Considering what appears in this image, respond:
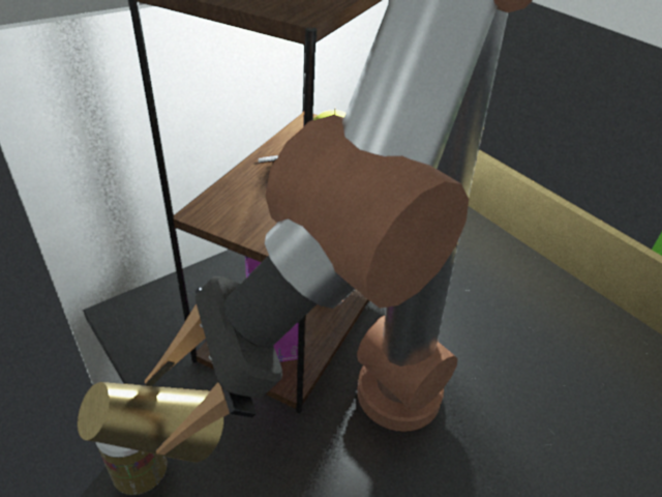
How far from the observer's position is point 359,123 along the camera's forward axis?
1.272 feet

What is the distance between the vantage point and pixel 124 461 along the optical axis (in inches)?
27.16

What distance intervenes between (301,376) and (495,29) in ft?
1.76

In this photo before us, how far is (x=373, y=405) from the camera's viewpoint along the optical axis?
838 millimetres

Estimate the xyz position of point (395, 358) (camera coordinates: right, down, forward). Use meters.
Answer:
(0.093, 0.158, 0.779)

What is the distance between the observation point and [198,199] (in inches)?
29.97

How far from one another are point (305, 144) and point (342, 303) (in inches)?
25.69

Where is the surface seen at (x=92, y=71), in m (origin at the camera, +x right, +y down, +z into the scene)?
(-0.421, -0.311, 0.976)

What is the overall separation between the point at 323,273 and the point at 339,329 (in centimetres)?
59.5

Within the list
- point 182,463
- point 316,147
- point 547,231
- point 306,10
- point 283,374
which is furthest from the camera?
point 547,231

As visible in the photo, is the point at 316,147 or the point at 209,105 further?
the point at 209,105

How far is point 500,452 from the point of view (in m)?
0.83

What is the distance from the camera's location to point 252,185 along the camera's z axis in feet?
2.60

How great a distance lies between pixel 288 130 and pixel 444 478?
1.958ft

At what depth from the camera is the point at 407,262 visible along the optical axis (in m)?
0.38

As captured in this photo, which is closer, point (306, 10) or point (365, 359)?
point (306, 10)

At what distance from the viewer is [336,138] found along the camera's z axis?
0.39 meters

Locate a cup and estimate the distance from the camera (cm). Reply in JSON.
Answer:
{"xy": [145, 419], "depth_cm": 46.3}
